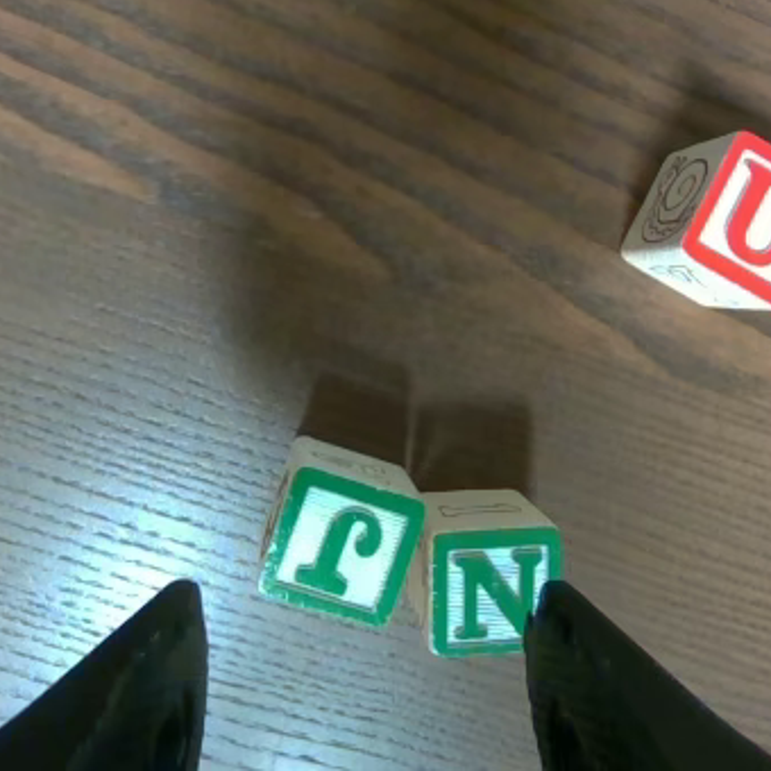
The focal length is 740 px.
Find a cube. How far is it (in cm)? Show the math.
Location: (343, 529)
Edges: (318, 610), (366, 457)
Apparent span = sqrt((366 - 318)^2 + (610 - 457)^2) = 160 px
Real span ≈ 3.5 cm
Distance from the camera = focal length * real span / apparent span = 740 * 3.5 / 160 = 16.2 cm
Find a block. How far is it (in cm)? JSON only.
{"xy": [731, 227], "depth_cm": 16.0}
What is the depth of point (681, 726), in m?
0.061
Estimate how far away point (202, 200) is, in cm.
17.7
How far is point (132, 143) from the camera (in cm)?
17.4
